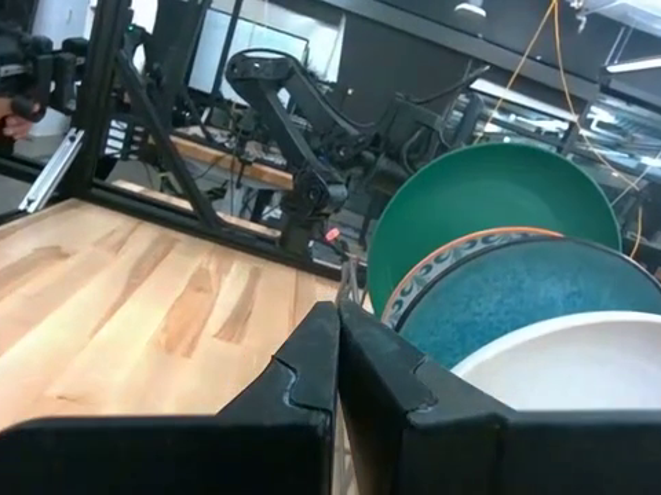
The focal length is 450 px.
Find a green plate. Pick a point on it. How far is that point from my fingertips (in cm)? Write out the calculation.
Where the fingertips would meet: pixel (348, 320), depth ≈ 10.9 cm
Green plate: pixel (488, 200), depth ≈ 43.6 cm
Ahead = object depth - fingertip depth = 43.6 - 10.9 = 32.7 cm
Right of the fingertips ≈ 16.8 cm
Down from the fingertips ≈ -6.1 cm
Straight-line distance = sqrt(ahead^2 + right^2 + down^2) = sqrt(32.7^2 + 16.8^2 + (-6.1)^2) = 37.3 cm
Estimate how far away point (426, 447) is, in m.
0.051
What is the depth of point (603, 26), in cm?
370.9
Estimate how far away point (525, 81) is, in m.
3.949
